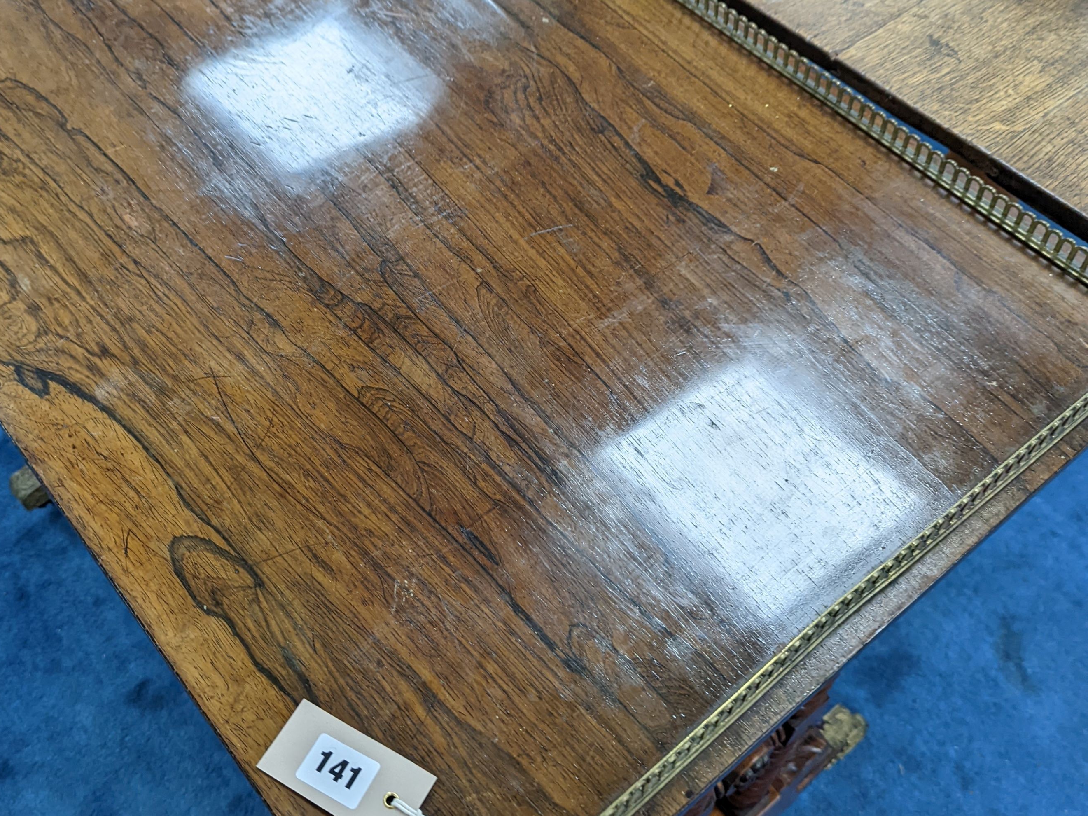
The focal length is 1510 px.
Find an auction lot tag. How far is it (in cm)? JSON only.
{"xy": [345, 773], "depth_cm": 80.3}
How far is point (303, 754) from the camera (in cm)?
80.9
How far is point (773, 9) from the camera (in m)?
1.096
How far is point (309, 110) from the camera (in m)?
1.076
